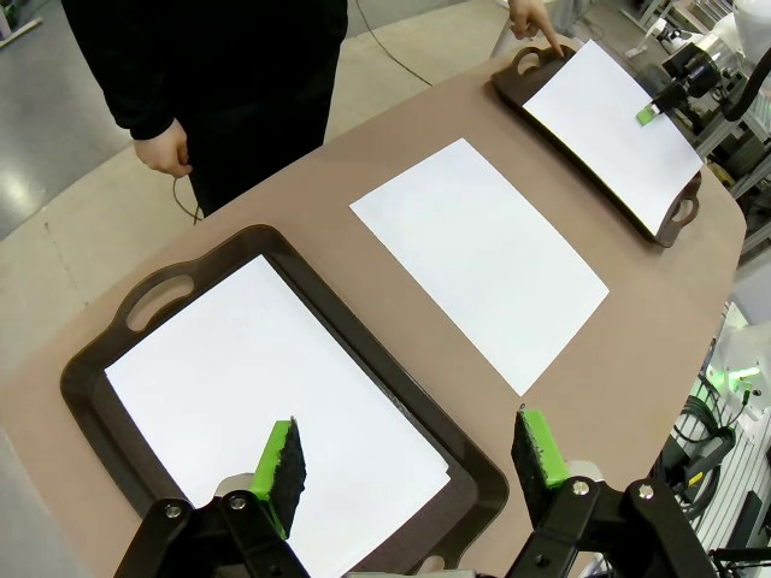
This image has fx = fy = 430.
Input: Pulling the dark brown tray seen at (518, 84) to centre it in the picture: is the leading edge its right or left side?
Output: left
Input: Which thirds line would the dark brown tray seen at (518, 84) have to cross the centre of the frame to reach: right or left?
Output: left
